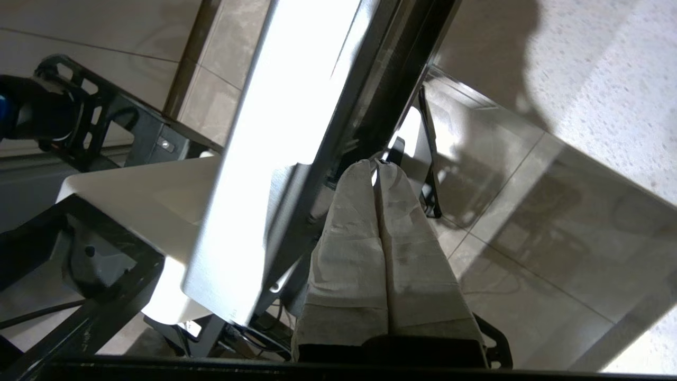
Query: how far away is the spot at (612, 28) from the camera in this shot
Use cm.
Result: 29.8 centimetres.
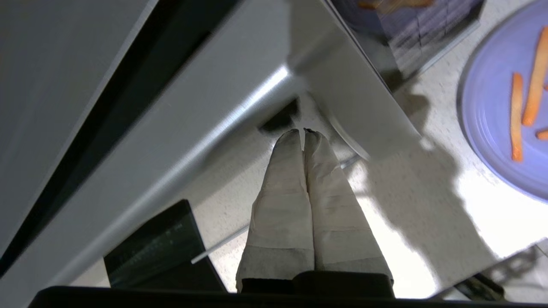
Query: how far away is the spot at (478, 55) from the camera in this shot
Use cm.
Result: 26.7 centimetres.
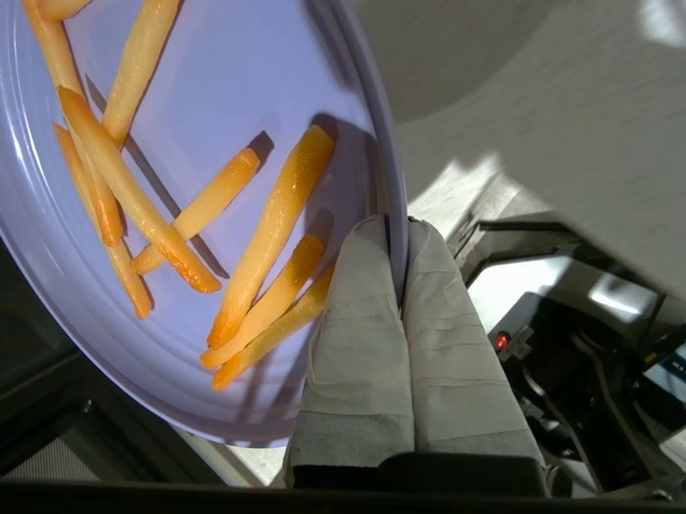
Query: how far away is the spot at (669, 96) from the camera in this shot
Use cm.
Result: 18.4 centimetres.
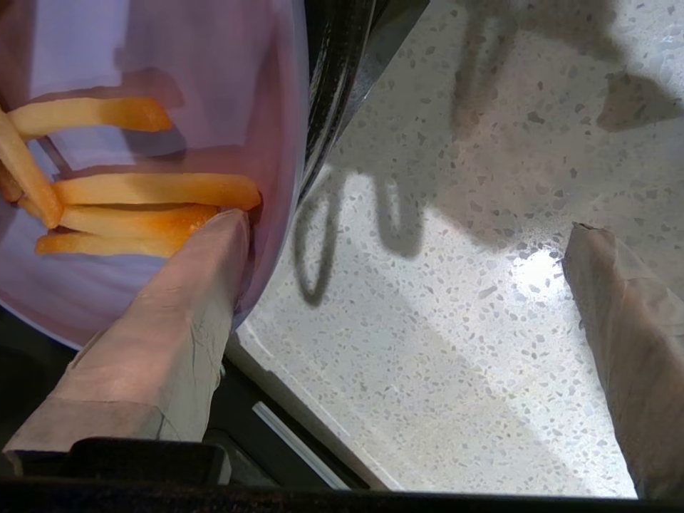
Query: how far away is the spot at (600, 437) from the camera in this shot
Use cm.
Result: 19.1 centimetres.
